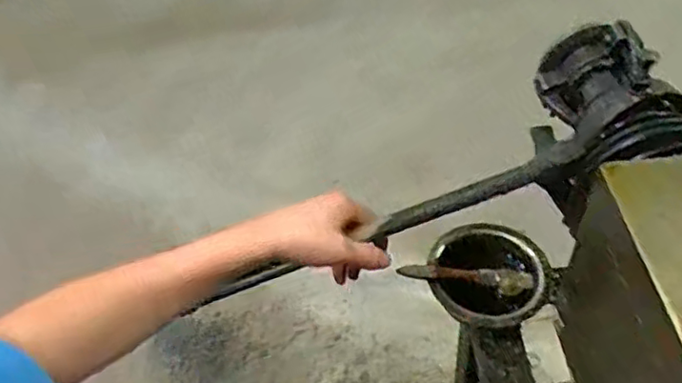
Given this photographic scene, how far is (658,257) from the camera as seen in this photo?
382 mm

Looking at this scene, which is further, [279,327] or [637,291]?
[279,327]

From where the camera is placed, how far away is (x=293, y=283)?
162.7cm

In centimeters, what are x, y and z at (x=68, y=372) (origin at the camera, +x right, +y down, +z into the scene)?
(-20.7, 13.7, 46.5)

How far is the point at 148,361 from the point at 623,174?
1.324 meters

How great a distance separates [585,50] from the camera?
62.1cm

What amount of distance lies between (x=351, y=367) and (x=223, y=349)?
0.343 metres

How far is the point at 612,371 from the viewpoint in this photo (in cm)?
44.6

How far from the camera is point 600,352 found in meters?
0.467

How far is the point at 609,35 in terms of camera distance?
0.595 metres

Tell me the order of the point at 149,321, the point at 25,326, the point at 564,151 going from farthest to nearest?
1. the point at 564,151
2. the point at 149,321
3. the point at 25,326

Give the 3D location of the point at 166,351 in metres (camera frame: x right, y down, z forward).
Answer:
(-0.436, 0.398, 1.533)

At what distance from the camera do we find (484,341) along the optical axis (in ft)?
2.265

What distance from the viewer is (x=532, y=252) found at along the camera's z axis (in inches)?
27.56

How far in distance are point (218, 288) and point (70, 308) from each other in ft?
0.363

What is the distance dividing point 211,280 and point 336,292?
1.149 meters

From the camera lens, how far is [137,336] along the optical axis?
482mm

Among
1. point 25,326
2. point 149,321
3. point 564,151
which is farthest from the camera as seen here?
point 564,151

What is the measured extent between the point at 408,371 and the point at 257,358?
37.4cm

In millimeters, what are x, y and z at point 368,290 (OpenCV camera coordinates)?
(73, 265, 1652)

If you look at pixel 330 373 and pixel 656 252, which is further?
pixel 330 373

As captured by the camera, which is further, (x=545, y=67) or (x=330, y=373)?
(x=330, y=373)

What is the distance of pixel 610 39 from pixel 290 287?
116.7 cm
